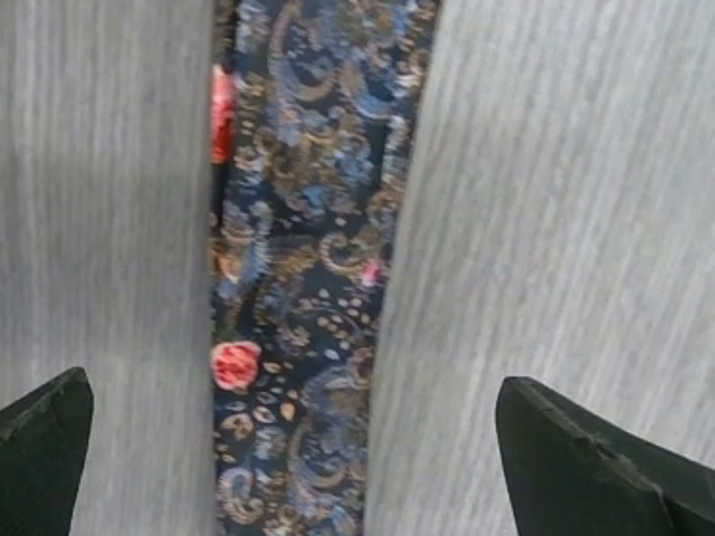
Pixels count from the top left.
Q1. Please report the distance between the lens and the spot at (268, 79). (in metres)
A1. Around 0.137 m.

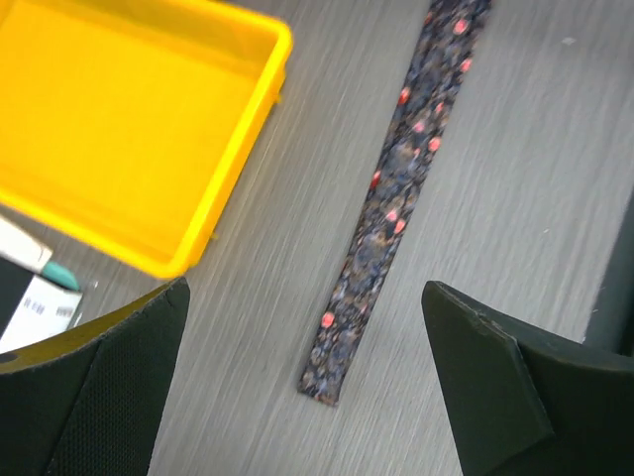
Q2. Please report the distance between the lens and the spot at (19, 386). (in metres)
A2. Around 0.062 m.

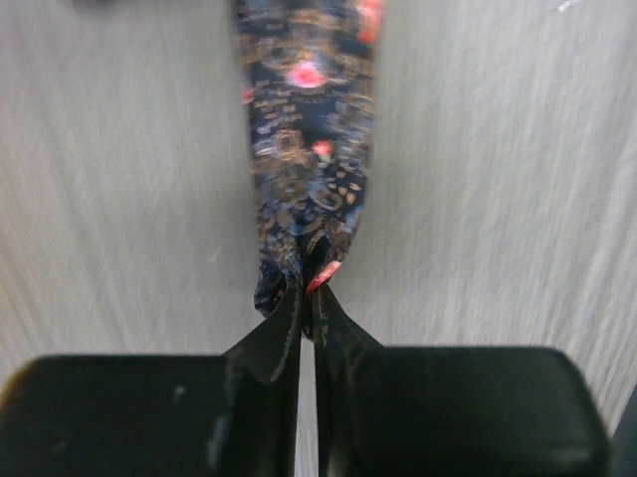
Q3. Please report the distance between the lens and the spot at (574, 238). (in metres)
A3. Around 0.138 m.

